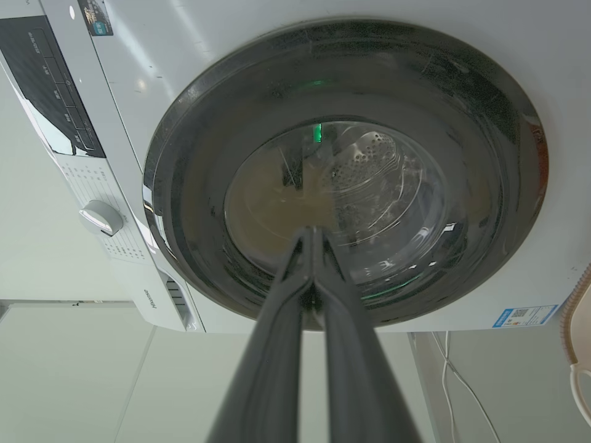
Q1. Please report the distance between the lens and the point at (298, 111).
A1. Approx. 11.7in

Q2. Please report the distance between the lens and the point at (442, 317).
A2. Approx. 22.0in

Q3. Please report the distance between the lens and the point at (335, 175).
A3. Approx. 16.7in

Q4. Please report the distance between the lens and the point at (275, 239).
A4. Approx. 19.0in

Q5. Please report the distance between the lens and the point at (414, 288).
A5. Approx. 19.0in

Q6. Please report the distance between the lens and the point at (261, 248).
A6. Approx. 18.9in

